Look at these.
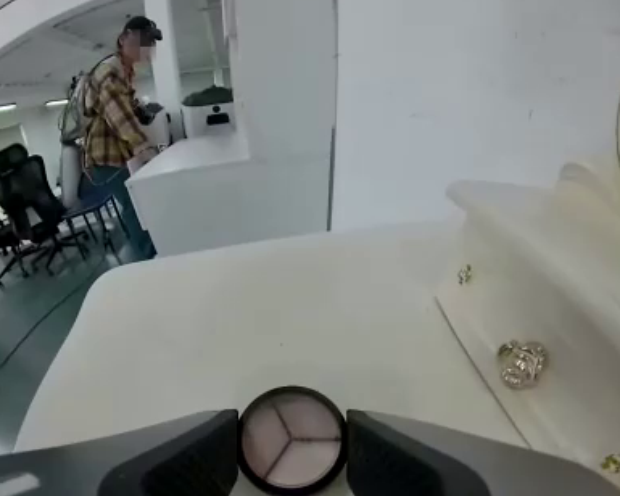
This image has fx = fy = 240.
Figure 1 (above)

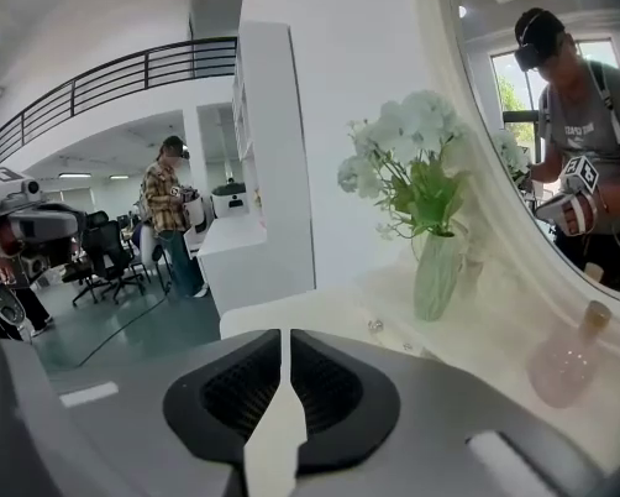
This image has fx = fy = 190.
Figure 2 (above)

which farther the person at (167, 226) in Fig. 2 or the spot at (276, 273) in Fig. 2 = person at (167, 226) in Fig. 2
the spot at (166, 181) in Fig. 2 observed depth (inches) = 51
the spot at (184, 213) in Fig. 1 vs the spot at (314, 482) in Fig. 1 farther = spot at (184, 213) in Fig. 1
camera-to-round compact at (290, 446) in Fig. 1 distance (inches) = 3
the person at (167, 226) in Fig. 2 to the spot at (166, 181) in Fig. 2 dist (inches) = 16
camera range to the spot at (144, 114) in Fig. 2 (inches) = 69
